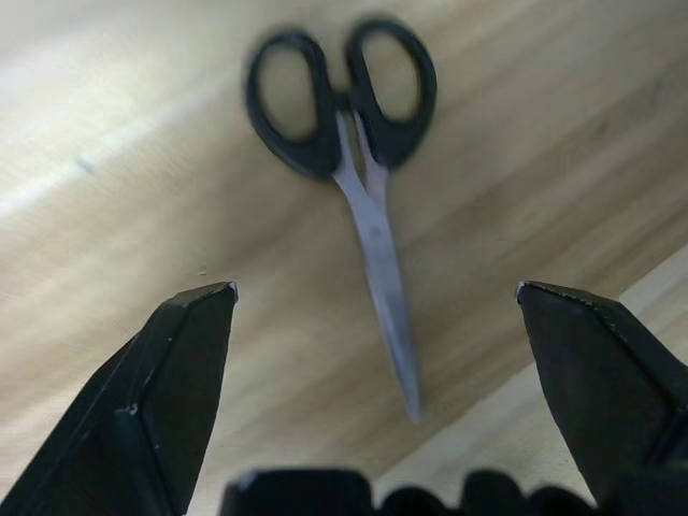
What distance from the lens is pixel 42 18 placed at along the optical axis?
144mm

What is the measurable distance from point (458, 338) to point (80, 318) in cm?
12.5

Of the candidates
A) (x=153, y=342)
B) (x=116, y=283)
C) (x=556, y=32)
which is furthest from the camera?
(x=556, y=32)

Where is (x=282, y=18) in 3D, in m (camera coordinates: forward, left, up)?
(0.150, 0.022, 0.087)

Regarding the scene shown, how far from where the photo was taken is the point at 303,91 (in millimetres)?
148

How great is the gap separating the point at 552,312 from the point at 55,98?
0.165 metres

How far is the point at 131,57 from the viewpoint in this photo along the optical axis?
14.5 cm

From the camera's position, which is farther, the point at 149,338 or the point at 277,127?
the point at 277,127

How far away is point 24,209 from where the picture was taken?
13.8 cm

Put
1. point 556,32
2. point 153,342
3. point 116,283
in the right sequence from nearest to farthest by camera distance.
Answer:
point 153,342 → point 116,283 → point 556,32

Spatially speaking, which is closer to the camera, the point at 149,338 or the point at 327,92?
the point at 149,338

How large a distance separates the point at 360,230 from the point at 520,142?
0.224 ft

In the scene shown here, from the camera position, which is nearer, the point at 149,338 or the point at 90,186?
the point at 149,338

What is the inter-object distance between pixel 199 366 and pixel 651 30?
200 mm

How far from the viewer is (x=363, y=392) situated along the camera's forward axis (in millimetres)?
141

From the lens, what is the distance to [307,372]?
140mm

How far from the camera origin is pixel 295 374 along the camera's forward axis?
0.458 ft

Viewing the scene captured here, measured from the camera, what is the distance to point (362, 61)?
0.483 ft

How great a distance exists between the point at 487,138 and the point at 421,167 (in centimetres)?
2.7

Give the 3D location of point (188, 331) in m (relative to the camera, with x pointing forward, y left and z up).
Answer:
(0.075, 0.027, -0.013)

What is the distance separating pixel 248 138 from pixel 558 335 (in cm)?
11.2

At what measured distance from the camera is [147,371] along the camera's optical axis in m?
0.065

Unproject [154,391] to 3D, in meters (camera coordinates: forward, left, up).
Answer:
(0.063, 0.028, -0.020)
